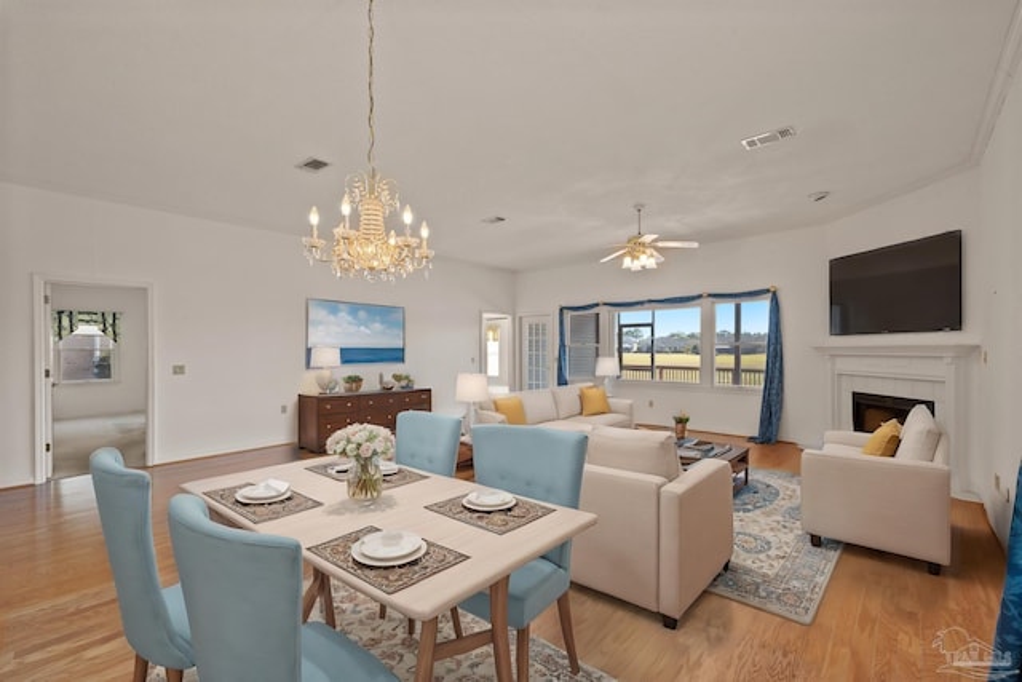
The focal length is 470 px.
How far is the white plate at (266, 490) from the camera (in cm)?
189.8
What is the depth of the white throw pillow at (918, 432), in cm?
301.8
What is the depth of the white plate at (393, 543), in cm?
142.8
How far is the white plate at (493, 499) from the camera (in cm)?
186.0
